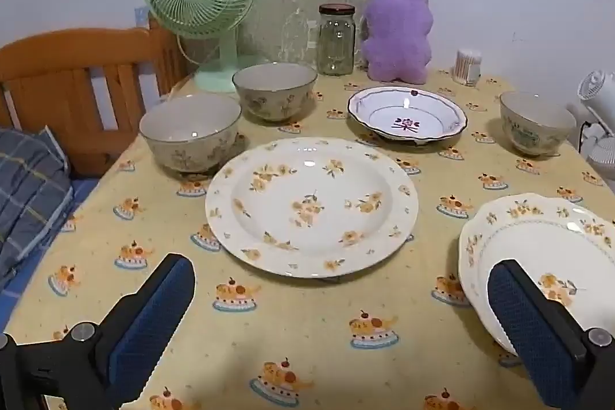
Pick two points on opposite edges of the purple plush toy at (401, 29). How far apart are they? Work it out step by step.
Physical size ~ 12.1 cm
Edges: (367, 27), (428, 32)
Size in pixels = sqrt((428 - 367)**2 + (32 - 27)**2) = 61 px
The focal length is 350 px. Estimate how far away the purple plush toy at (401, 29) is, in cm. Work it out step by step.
Depth = focal length * physical size / size in pixels = 350 * 12.1 / 61 = 69.4 cm
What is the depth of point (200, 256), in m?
0.30
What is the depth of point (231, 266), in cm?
29.5
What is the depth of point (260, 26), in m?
0.73
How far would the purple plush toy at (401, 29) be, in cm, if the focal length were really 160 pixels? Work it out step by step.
Depth = focal length * physical size / size in pixels = 160 * 12.1 / 61 = 31.7 cm
